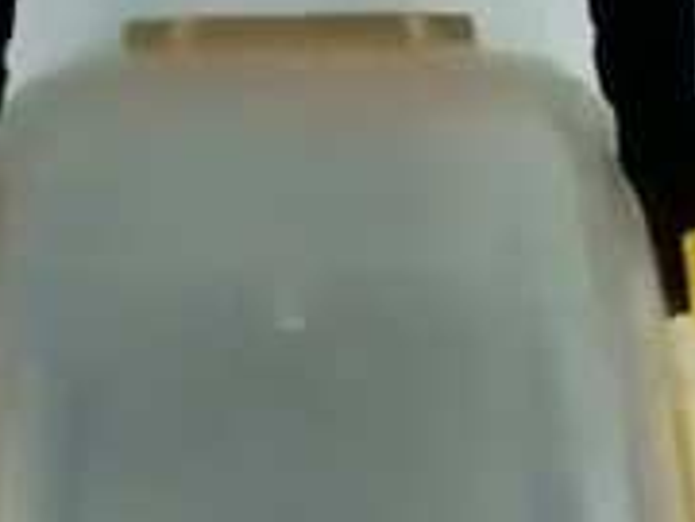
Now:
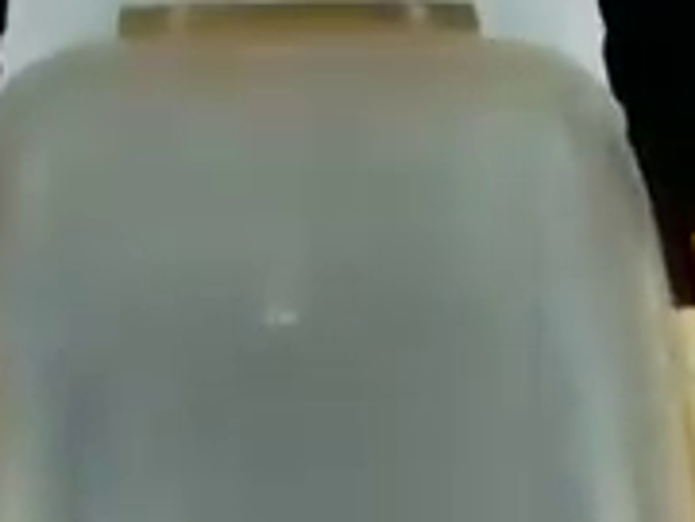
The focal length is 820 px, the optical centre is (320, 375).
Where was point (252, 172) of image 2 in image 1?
[340, 186]
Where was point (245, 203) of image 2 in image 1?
[334, 216]
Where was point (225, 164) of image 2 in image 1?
[313, 177]
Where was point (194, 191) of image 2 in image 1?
[284, 204]
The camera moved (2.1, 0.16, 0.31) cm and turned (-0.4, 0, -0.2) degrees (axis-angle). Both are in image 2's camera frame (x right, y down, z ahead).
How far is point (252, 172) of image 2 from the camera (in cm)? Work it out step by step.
Same point in image 1: (340, 186)
Lens distortion: small
With the camera's turn undone = (340, 186) rotated by (0.4, 0, 0.2) degrees = (341, 180)
Shift in x = 341 − 252 = 89 px
Pixels from centre = 341 − 320 = 21 px
Depth = (focal length × move right − pixels from centre × move ahead) / shift = (820 × 2.1 − 21 × 0.31) / 89 = (1722 − 6.51) / 89 = 1715.49 / 89 = 19.3 cm
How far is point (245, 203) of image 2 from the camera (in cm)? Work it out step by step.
Same point in image 1: (334, 216)
Lens distortion: small
With the camera's turn undone = (334, 216) rotated by (0.4, 0, 0.2) degrees = (335, 210)
Shift in x = 335 − 245 = 90 px
Pixels from centre = 335 − 320 = 15 px
Depth = (focal length × move right − pixels from centre × move ahead) / shift = (820 × 2.1 − 15 × 0.31) / 90 = (1722 − 4.65) / 90 = 1717.35 / 90 = 19.1 cm
